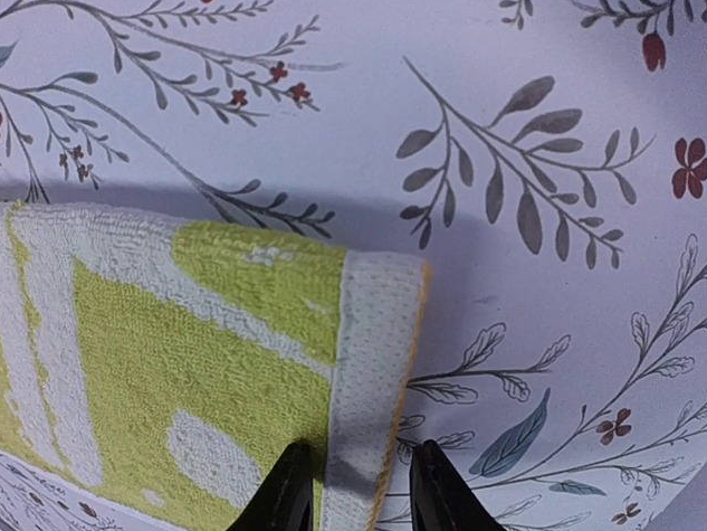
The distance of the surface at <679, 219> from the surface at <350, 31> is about 93 millimetres.
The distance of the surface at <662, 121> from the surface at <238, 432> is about 136 millimetres.
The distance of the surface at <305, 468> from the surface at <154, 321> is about 53 millimetres.
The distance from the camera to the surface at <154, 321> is 84 millimetres.
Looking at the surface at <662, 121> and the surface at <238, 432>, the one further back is the surface at <238, 432>.
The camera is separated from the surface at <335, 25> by 69 millimetres.
